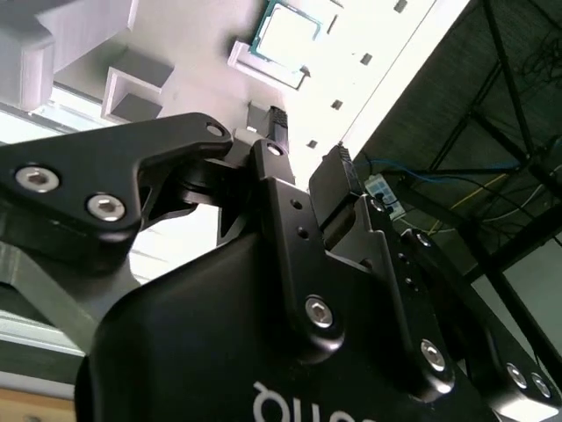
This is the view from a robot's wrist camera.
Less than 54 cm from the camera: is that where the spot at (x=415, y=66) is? yep
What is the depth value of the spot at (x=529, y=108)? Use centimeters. approx. 115.9 cm
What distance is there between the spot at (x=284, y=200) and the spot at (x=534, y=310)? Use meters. approx. 1.382 m
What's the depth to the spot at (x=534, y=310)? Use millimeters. approx. 1136 mm
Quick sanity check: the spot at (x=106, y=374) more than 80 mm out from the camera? nope
